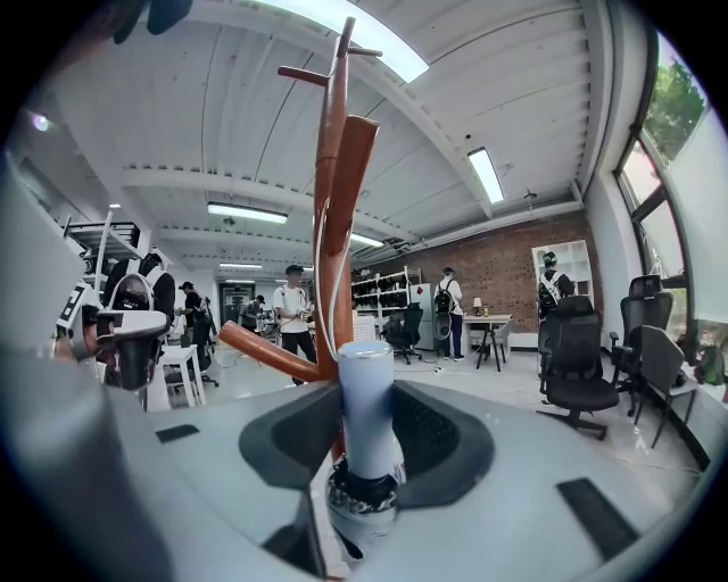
Question: Which lies at a shorter distance from the camera: the surface at <239, 230> or the surface at <236, 371>? Format: JSON
Answer: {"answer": "surface at <236, 371>"}

Question: distance from the surface at <457, 238> to the surface at <523, 348> (meters)? Format: JSON
Answer: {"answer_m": 2.69}

Question: From the camera's point of view, is the surface at <433, 365> more than 6 m away? Format: JSON
Answer: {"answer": false}

Question: So how far away from us is the surface at <436, 358> in this picture (meters)? Format: JSON
Answer: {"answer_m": 3.07}

Question: What is the true 3D distance from the surface at <236, 371> to the surface at <436, 358> (meters)? Format: JSON
Answer: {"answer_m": 3.81}

Question: Is the surface at <523, 244> nearer than 4.8 m to the camera or not? Format: JSON
Answer: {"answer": true}

